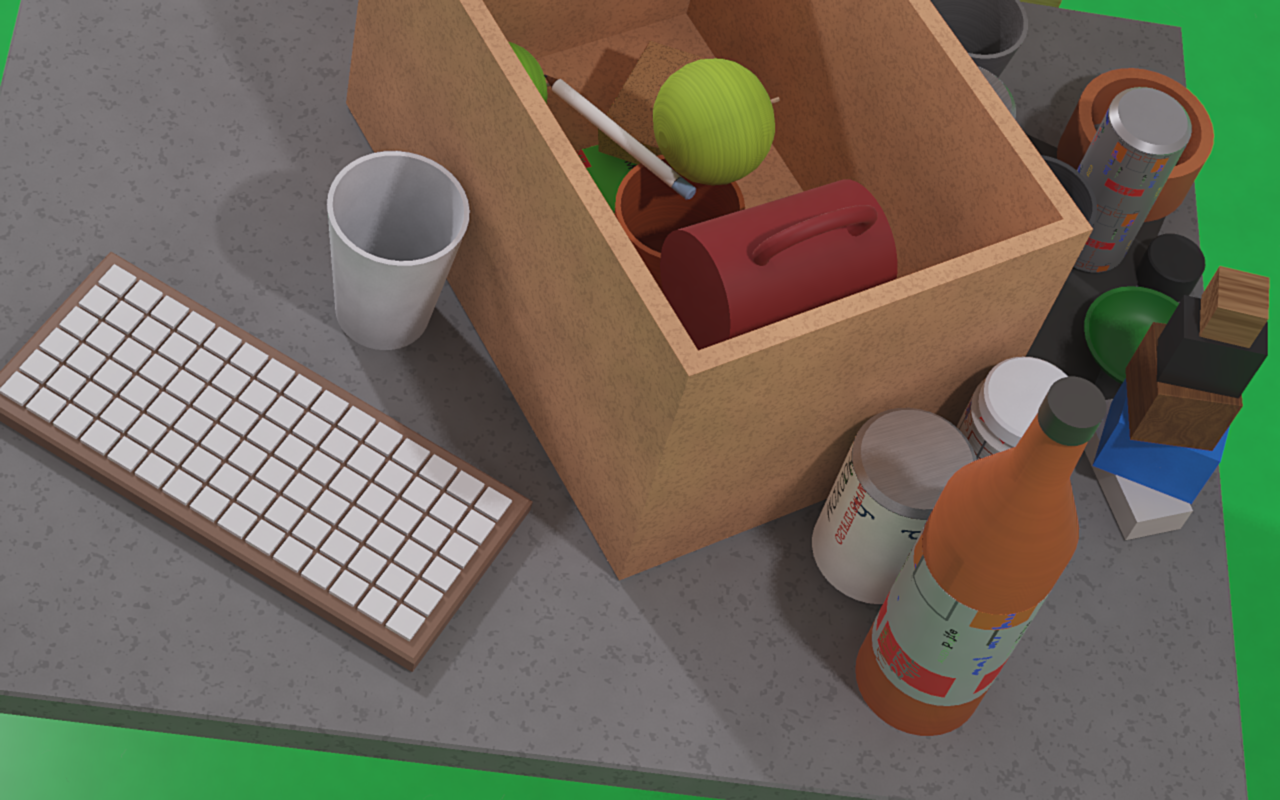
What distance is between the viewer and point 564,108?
1706 millimetres

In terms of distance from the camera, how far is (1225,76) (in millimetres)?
3080

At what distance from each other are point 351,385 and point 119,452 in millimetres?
150

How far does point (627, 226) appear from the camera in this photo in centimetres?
158.0

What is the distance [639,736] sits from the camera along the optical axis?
1.476 meters

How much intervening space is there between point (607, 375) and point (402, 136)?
0.848ft

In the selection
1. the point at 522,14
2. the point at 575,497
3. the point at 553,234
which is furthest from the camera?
the point at 522,14

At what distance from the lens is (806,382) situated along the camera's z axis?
56.03 inches

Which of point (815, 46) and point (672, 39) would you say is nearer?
point (815, 46)

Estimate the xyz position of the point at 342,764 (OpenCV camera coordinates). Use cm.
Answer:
(-27.6, 33.8, 241.4)

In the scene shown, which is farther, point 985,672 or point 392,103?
point 392,103

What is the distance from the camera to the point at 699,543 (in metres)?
1.539

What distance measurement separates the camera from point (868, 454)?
1.473 meters

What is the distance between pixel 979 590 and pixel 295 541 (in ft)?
1.291

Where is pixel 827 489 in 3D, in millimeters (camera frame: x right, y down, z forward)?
(113, 54, 1569)

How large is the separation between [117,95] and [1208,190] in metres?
1.648

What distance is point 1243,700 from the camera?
8.592ft
